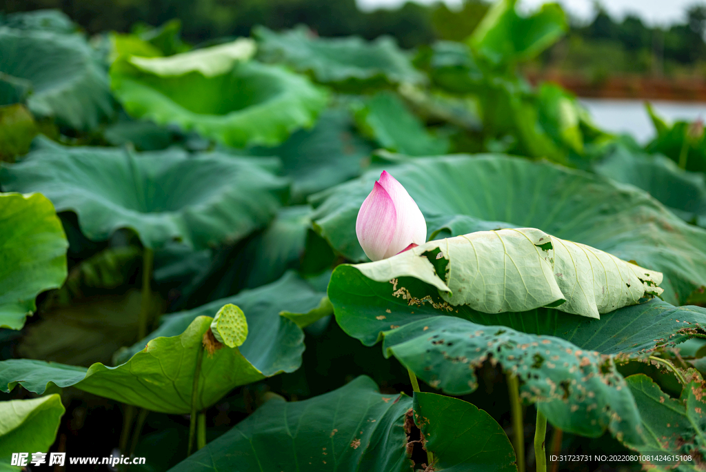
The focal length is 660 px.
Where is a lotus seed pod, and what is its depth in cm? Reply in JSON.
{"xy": [230, 326], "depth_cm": 86.5}
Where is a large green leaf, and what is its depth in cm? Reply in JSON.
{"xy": [520, 272], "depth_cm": 75.9}
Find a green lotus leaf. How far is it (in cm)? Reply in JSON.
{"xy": [535, 366], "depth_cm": 67.1}
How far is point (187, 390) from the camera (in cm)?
95.0
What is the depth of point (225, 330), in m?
0.856
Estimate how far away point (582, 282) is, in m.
0.779
